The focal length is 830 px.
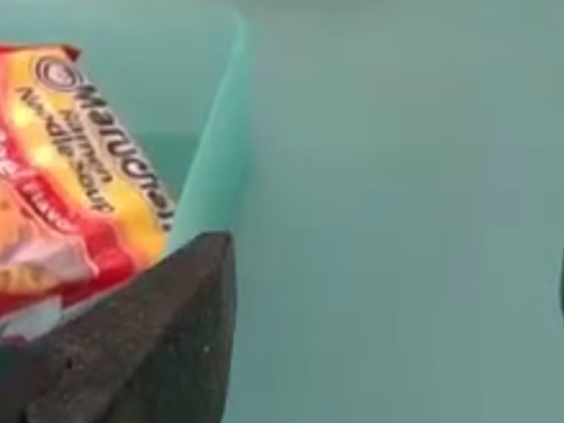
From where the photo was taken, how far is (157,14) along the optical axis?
0.345 metres

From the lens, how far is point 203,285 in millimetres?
91

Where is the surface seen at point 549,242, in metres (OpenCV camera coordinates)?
(0.104, 0.012, 0.320)

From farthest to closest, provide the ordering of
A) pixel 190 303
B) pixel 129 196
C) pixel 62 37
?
pixel 62 37 > pixel 129 196 > pixel 190 303

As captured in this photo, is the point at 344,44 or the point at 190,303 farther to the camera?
the point at 344,44

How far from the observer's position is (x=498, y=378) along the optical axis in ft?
0.941

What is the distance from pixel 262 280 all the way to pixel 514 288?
0.312ft

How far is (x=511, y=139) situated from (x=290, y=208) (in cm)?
10.1

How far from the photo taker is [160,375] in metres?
0.078

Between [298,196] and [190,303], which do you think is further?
[298,196]

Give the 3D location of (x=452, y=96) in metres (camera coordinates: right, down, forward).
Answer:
(0.079, -0.054, 0.380)

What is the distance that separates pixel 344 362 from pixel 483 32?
0.195 m

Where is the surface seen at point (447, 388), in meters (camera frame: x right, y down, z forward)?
(0.057, 0.060, 0.287)

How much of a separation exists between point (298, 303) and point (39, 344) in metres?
0.243

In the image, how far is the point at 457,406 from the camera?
0.282 meters

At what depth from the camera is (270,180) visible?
359mm

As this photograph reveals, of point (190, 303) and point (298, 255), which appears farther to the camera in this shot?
point (298, 255)

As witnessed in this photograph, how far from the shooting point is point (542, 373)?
0.286 metres

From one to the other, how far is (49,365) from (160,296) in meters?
0.017

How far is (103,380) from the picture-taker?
0.069m

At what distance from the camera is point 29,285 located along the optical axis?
25.8cm

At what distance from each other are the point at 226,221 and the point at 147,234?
0.169 ft

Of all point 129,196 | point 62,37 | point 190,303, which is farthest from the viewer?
point 62,37
